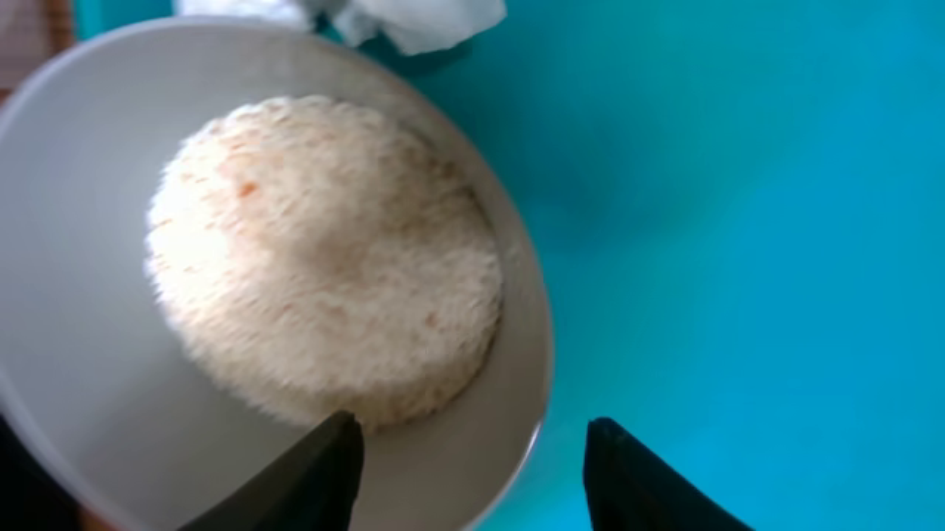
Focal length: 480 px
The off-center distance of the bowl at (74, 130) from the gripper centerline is 8 centimeters left.
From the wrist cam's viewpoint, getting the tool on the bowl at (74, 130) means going up.
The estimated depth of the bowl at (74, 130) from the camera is 10 centimeters.
